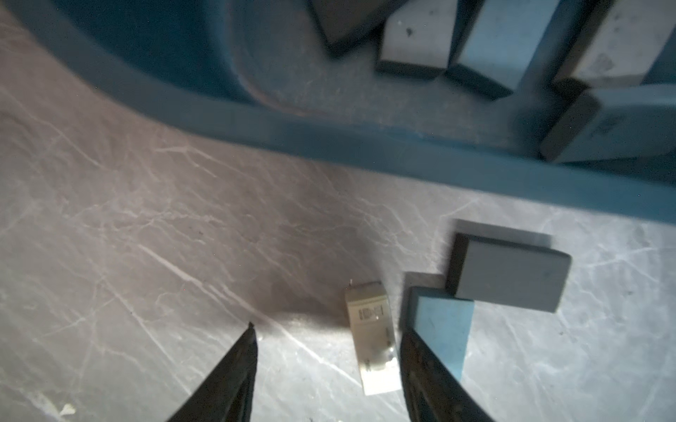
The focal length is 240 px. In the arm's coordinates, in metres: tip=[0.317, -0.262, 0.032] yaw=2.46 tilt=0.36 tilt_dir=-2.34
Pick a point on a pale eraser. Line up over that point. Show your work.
Pale eraser: pixel (373, 336)
Spot straight below the gripper: (329, 318)
Error right in the image ≈ 0.018 m
Error up in the image ≈ 0.000 m
Image right, in the arm's axes = (cos(yaw), sin(yaw)) = (cos(2.46), sin(2.46)) = (-0.777, 0.630)
Image up, in the arm's axes = (-sin(yaw), cos(yaw)) = (-0.630, -0.777)
Move = error right × image right + error up × image up = 0.018 × (-0.777, 0.630) + 0.000 × (-0.630, -0.777) = (-0.014, 0.011) m
New position = tip + move = (0.317, -0.262) + (-0.014, 0.011) = (0.303, -0.251) m
Length of the move = √((-0.014)² + 0.011²) = 0.018 m
Lined up before the move (within 0.02 m)? 0.018 < 0.02, so yes
